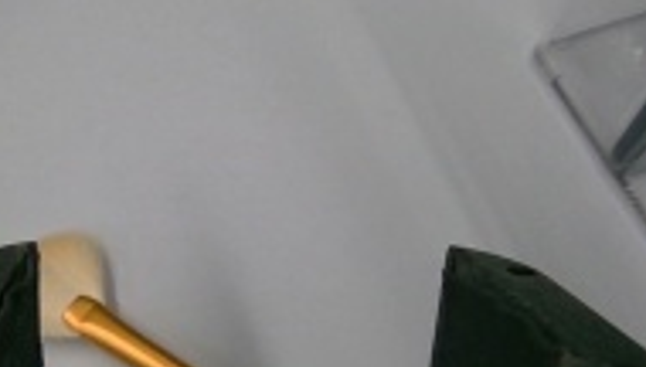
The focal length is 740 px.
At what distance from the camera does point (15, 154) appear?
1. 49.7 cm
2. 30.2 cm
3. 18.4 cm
3.
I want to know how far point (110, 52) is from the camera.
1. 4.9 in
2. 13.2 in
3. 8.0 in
3.
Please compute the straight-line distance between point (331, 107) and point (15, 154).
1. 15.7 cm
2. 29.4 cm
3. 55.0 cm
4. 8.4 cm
4.
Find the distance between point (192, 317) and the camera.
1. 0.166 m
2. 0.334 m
1.
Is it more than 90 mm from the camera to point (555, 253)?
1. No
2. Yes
2.
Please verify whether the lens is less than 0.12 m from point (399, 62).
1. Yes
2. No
2.
